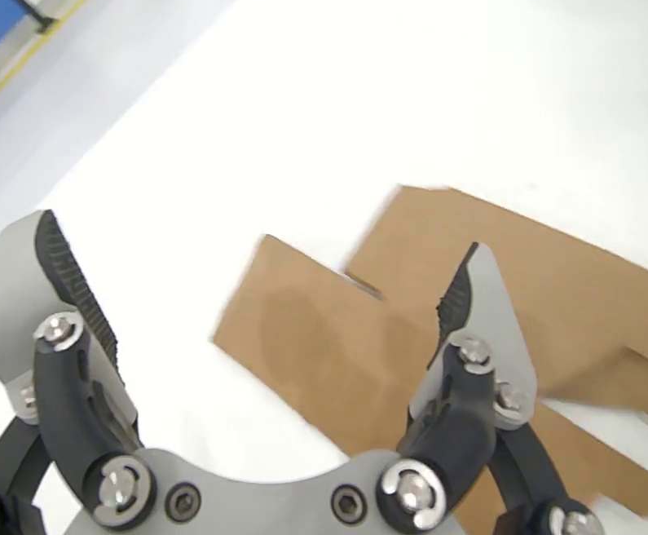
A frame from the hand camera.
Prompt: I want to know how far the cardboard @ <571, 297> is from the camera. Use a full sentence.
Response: The scene depth at the cardboard @ <571, 297> is 8 inches.

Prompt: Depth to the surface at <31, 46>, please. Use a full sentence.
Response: From the lens, the surface at <31, 46> is about 72 inches away.

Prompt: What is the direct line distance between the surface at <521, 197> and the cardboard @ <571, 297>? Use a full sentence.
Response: Measured point to point, the surface at <521, 197> and the cardboard @ <571, 297> are 3 inches apart.

